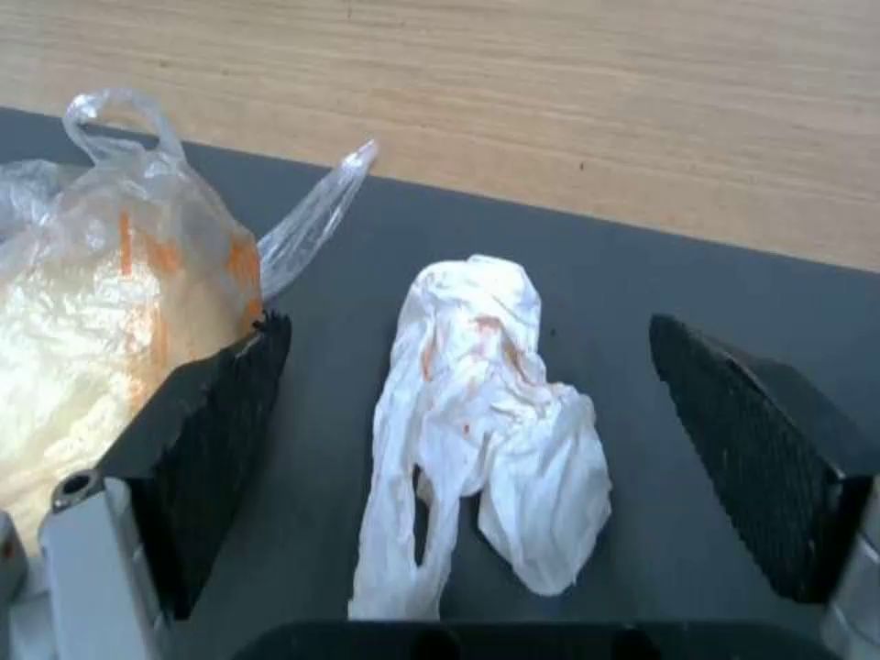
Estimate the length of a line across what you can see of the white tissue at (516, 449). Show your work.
True size ≈ 6.6 cm
Edges: (373, 430), (605, 462)
Size in the image = √((605 - 373)² + (462 - 430)²) = 234 px
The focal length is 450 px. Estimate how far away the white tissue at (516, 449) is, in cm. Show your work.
Distance from the camera = focal length · true size / size in the image = 450 · 6.6 / 234 = 12.7 cm
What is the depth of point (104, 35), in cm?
27.8
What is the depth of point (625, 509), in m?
0.14
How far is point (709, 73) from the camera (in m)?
0.27
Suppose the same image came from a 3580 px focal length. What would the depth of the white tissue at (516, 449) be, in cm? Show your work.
Distance from the camera = focal length · true size / size in the image = 3580 · 6.6 / 234 = 101.0 cm
